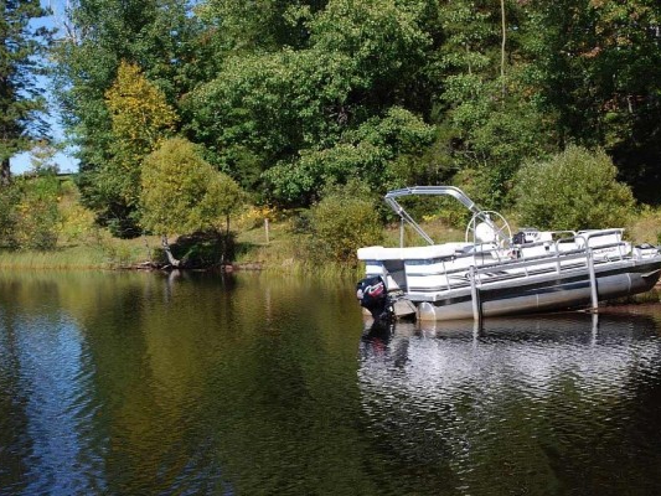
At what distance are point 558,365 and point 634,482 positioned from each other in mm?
7130

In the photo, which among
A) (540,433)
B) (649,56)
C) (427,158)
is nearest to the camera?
(540,433)

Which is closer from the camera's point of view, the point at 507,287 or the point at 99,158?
the point at 507,287

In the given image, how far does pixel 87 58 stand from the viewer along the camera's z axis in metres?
52.5

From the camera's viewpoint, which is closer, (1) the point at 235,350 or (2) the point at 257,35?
(1) the point at 235,350

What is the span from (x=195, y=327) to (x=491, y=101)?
2326 cm

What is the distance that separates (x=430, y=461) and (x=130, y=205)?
43087 millimetres

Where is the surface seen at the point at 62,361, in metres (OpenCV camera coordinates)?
(-6.80, 2.88, 21.25)

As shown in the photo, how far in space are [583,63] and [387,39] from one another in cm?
1136

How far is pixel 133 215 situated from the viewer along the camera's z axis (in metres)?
51.4

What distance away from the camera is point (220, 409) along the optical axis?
16.0 meters

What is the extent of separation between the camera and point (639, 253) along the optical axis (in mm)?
26511

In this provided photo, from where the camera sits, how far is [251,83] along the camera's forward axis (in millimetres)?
45990

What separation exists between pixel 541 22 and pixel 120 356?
2598 centimetres

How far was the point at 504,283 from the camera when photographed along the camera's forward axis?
25.0 m

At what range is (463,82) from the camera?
4351cm

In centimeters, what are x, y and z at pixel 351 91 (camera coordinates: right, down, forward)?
(121, -899, 4831)

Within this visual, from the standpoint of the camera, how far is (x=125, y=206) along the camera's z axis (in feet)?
186

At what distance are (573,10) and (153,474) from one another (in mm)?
30950

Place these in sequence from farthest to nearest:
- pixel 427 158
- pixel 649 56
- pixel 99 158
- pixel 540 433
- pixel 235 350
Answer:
pixel 99 158
pixel 427 158
pixel 649 56
pixel 235 350
pixel 540 433

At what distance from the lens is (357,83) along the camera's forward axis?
150 feet

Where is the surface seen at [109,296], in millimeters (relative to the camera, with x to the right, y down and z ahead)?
(-9287, 2061, 35272)

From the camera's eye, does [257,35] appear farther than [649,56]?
Yes
